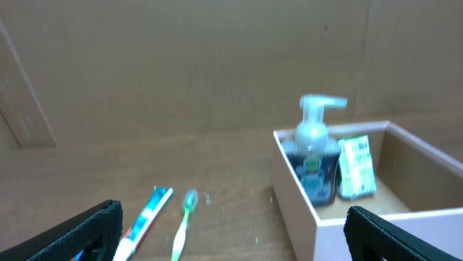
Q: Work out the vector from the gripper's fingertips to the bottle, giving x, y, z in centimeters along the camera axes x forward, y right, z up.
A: (22.2, 11.1, -0.3)
